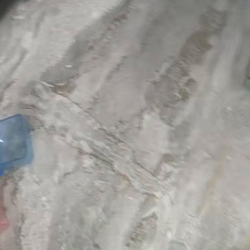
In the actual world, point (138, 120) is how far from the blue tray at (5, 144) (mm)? roughly 161 mm
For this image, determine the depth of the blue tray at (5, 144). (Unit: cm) roughly 36.5 cm
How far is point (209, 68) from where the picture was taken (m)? roughly 0.341 m
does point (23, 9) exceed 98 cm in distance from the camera no
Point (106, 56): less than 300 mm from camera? no
